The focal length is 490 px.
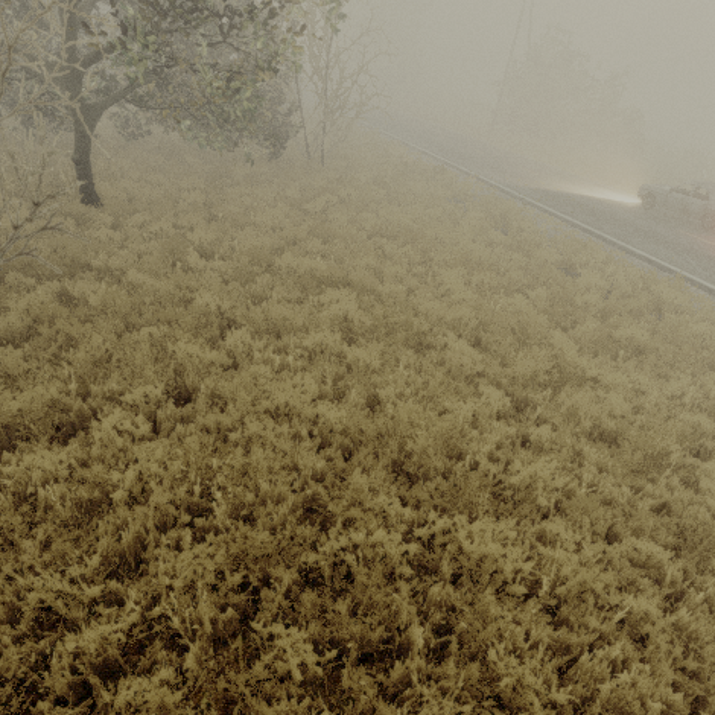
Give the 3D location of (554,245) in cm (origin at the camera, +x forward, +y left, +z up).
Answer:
(1323, -550, 308)

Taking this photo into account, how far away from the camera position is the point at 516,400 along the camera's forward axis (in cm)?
699

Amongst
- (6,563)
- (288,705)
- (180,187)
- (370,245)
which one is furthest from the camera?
(180,187)

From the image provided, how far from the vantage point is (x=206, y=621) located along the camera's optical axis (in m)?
3.61

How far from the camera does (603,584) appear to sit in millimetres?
3932

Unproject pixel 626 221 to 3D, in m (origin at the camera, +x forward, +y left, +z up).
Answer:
(16.84, -9.61, 4.84)

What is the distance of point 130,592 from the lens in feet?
12.9

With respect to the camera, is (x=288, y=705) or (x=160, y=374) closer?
(x=288, y=705)

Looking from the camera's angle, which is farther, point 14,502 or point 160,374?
point 160,374

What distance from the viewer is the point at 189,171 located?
53.7ft

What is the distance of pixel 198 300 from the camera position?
7796 mm

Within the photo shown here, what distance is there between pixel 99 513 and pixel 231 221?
8584mm

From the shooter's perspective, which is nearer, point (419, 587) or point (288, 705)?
point (288, 705)

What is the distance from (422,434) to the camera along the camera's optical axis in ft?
18.4

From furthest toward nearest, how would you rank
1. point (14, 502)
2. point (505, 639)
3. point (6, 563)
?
1. point (14, 502)
2. point (6, 563)
3. point (505, 639)

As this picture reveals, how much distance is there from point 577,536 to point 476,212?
11984 millimetres

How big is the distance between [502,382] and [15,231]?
6.48 m

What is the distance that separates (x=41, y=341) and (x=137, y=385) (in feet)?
5.44

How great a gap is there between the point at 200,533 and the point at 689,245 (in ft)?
54.5

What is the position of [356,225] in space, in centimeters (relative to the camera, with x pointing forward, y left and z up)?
(1297, -4, 342)
